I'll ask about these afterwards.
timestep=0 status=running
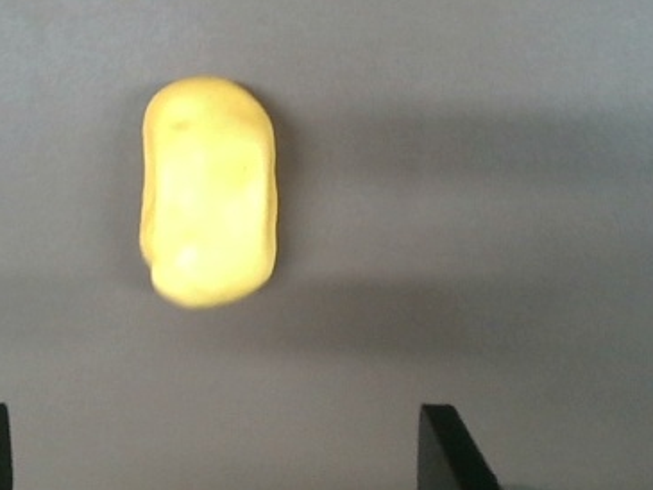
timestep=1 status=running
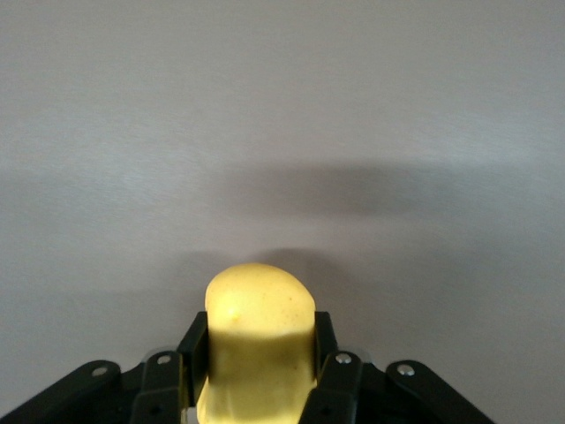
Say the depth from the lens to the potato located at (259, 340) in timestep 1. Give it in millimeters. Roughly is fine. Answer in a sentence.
Looking through the camera, the potato located at (259, 340) in timestep 1 is about 136 millimetres away.
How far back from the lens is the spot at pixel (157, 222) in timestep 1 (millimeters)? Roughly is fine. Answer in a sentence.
The camera sees the spot at pixel (157, 222) in timestep 1 at a depth of 192 millimetres.
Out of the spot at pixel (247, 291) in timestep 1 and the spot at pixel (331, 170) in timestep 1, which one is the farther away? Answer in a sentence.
Checking the spot at pixel (247, 291) in timestep 1 against the spot at pixel (331, 170) in timestep 1, the farther from the camera turns out to be the spot at pixel (331, 170) in timestep 1.
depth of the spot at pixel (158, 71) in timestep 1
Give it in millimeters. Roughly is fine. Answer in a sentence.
Along the camera's viewing axis, the spot at pixel (158, 71) in timestep 1 is 185 millimetres out.
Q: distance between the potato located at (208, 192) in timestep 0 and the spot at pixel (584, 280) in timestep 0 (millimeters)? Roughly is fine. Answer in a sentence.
Measured in 3D, the distance from the potato located at (208, 192) in timestep 0 to the spot at pixel (584, 280) in timestep 0 is 171 millimetres.
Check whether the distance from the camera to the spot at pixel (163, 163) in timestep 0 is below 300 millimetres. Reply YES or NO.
YES.
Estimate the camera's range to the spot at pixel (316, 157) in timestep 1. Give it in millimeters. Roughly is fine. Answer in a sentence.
The camera sees the spot at pixel (316, 157) in timestep 1 at a depth of 191 millimetres.
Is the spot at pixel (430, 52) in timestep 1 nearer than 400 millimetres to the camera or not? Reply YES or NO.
YES.
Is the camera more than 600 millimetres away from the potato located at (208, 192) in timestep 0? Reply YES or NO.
NO.
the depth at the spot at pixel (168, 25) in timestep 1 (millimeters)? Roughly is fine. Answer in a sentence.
Relative to the camera, the spot at pixel (168, 25) in timestep 1 sits at a depth of 183 millimetres.
